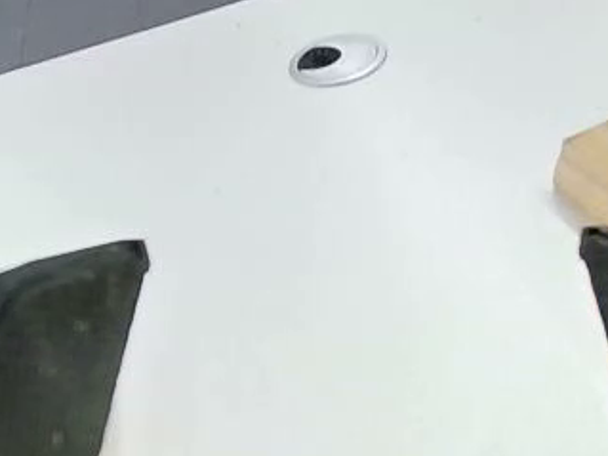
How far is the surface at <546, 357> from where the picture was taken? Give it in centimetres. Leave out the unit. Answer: 20.5
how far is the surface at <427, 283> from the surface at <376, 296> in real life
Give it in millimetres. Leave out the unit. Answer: 22
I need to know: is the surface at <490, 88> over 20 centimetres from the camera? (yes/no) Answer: yes
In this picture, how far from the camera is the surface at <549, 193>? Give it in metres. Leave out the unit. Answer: 0.263
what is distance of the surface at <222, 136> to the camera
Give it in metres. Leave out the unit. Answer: 0.349
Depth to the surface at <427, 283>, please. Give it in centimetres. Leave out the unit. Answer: 23.9
